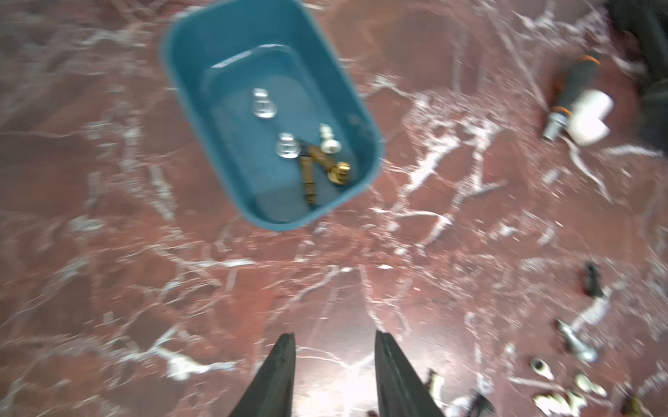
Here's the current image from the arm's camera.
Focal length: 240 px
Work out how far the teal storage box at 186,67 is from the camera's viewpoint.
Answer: Approximately 27.1 centimeters.
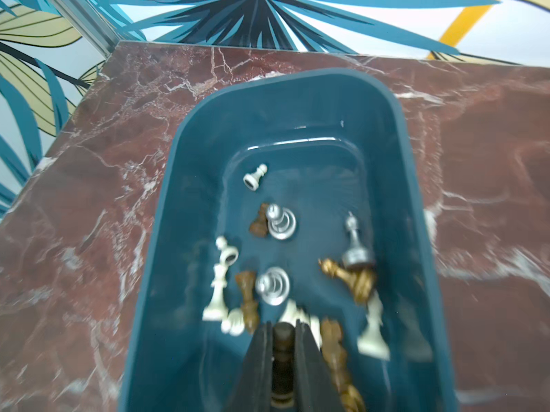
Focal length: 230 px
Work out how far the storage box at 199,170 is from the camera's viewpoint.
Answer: Approximately 20.1 centimeters.
